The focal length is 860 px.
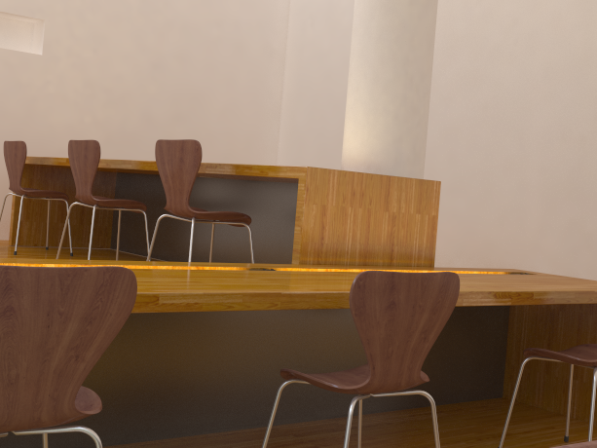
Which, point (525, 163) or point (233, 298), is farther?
point (525, 163)

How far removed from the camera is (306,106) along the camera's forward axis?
7469mm

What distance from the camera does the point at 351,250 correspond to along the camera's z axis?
351cm

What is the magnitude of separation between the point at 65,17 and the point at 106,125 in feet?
2.85

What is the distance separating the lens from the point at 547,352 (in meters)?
2.98

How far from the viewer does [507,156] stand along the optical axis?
5.73m

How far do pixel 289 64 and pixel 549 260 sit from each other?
128 inches

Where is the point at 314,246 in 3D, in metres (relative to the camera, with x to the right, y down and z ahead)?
(0.06, 0.09, 3.39)

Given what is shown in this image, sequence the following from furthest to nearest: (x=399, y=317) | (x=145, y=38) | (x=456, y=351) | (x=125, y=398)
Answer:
1. (x=145, y=38)
2. (x=456, y=351)
3. (x=125, y=398)
4. (x=399, y=317)

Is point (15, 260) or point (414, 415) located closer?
point (15, 260)

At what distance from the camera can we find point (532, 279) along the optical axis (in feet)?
11.7

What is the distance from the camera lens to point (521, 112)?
5657 mm

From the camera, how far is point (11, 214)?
5.85 m

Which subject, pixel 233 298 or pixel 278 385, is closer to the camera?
pixel 233 298

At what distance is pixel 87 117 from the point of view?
6633 millimetres

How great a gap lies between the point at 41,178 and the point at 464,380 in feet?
11.1

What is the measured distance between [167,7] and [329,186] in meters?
4.09

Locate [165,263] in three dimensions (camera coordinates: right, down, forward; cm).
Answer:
(-45, 13, 289)

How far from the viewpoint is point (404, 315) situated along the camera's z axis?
7.26 feet

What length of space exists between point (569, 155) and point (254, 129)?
3.08 meters

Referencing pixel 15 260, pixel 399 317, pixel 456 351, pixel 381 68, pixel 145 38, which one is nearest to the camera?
pixel 399 317

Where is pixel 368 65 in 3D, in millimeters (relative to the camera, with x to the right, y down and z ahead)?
(349, -787, 4266)

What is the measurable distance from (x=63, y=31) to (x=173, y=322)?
4148 millimetres
